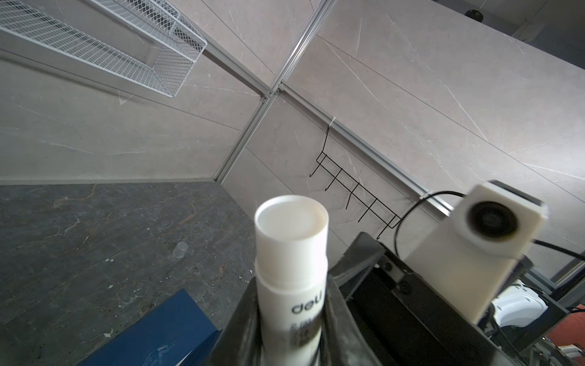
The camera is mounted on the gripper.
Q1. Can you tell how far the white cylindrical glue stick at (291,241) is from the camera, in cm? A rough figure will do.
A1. 5 cm

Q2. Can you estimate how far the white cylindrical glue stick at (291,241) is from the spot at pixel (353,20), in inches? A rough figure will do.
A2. 36 in

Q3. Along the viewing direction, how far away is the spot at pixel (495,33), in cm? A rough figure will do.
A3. 59 cm

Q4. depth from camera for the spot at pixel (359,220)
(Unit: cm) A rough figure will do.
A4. 72 cm

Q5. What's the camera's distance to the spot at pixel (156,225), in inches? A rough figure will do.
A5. 20 in

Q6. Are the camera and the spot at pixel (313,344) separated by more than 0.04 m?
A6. Yes

